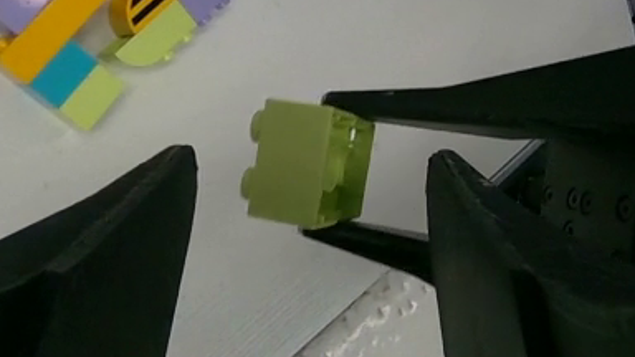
the legos seen at x=58, y=32 lateral offset: 132 mm left
depth reading for the legos seen at x=58, y=32: 323 mm
